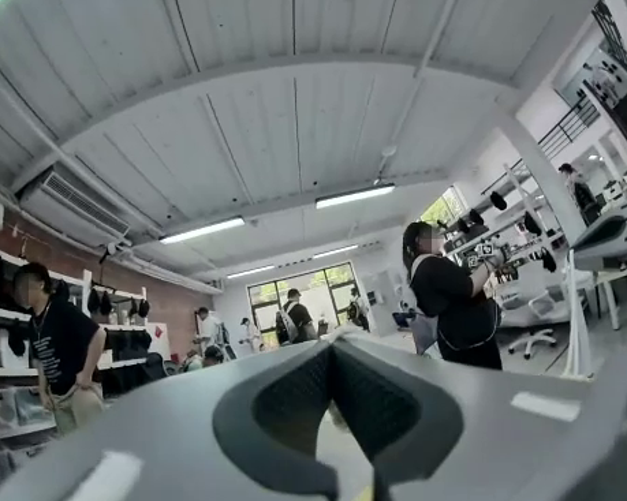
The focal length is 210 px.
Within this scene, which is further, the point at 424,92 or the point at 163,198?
the point at 163,198

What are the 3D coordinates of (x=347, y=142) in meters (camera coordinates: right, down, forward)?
(0.403, -1.320, 2.297)

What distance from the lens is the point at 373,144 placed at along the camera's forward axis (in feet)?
7.870

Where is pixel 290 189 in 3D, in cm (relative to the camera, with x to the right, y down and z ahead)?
(-35.0, -90.4, 295.1)

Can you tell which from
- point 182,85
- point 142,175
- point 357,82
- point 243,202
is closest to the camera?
point 182,85

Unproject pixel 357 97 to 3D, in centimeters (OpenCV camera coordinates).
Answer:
(41.0, -151.5, 170.4)

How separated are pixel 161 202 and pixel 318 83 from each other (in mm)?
2444

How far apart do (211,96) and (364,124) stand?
160.6 centimetres

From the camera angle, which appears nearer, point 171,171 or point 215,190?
point 171,171

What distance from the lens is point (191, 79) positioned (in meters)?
1.118

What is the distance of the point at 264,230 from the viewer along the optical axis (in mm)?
3934

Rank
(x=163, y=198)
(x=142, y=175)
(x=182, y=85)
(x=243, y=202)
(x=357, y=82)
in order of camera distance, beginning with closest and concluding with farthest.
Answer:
(x=182, y=85)
(x=357, y=82)
(x=142, y=175)
(x=163, y=198)
(x=243, y=202)

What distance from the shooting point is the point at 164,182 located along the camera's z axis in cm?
213.1

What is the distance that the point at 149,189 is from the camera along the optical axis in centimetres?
213.8

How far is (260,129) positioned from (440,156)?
2902 millimetres

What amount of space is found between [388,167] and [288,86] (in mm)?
2044

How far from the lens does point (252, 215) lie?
3.022m

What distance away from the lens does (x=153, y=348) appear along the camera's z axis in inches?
97.97

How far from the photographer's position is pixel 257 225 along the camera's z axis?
3.718 meters

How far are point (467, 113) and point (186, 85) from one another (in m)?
3.224

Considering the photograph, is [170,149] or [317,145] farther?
[317,145]

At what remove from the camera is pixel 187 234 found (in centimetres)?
259.6

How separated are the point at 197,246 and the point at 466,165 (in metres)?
5.142
